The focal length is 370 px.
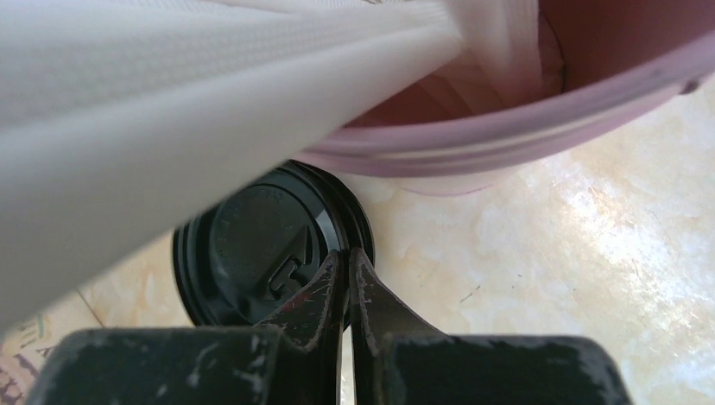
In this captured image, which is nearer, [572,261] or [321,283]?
[321,283]

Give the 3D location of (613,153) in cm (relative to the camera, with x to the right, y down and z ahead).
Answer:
(11.4, -2.2, 16.4)

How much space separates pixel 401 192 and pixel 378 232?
0.93 inches

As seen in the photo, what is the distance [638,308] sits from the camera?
0.161 meters

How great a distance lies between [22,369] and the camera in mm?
195

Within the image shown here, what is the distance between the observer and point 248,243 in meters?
0.178

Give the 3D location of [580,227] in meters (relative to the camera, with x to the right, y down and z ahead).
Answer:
(0.101, 0.011, 0.167)

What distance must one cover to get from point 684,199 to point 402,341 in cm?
18.4

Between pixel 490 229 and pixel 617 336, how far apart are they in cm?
7.1

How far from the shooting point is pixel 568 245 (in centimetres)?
16.9

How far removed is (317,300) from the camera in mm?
92

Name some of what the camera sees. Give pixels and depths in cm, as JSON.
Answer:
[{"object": "pink straw holder", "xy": [528, 125], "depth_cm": 7.4}, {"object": "black lid", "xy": [251, 247], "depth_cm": 17.7}]

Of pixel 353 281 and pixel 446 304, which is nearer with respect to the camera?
pixel 353 281

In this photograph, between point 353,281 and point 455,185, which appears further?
point 455,185

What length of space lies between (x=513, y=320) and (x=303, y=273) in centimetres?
10.1

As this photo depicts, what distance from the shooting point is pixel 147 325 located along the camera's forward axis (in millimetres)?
231

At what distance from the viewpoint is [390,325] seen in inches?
3.02

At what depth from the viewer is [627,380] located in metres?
0.162
